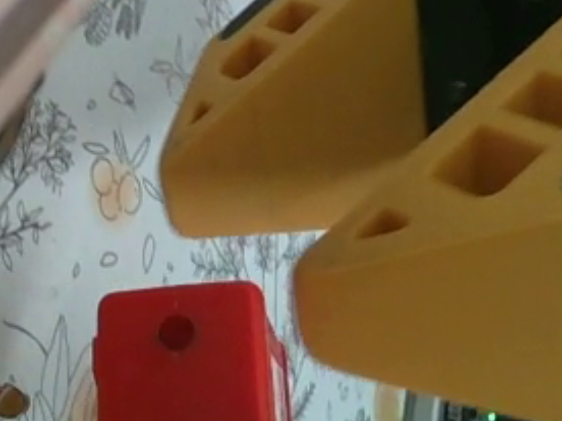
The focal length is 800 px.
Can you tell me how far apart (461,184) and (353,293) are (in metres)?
0.021

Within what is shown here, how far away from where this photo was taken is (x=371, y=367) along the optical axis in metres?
0.107

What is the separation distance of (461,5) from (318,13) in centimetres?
3.2

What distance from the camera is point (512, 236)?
92 mm

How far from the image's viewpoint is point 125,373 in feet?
0.309

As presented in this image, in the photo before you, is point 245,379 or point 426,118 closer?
point 245,379

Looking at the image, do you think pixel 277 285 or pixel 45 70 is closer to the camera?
pixel 45 70

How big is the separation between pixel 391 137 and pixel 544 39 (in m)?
0.051

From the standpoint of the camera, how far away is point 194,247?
0.652 ft

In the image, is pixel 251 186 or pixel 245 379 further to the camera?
pixel 251 186

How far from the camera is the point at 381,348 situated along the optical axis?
0.105 meters

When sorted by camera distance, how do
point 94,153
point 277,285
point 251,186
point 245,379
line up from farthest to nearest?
point 277,285 > point 94,153 > point 251,186 > point 245,379

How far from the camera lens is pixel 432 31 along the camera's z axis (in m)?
0.157

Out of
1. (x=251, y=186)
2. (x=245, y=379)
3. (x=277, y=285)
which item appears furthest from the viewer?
(x=277, y=285)

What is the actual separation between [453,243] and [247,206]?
0.189 feet

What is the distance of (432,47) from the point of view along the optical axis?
0.158 m

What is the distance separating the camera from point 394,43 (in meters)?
0.152

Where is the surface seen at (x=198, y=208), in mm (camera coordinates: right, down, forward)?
(-15, 0, 140)

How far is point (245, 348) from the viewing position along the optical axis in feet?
0.311

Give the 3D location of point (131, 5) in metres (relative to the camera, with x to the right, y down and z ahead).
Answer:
(-0.036, -0.049, 0.187)

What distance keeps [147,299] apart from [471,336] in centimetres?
3.9

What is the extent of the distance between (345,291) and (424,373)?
15mm

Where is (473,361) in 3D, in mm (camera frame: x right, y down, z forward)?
(23, 18, 102)
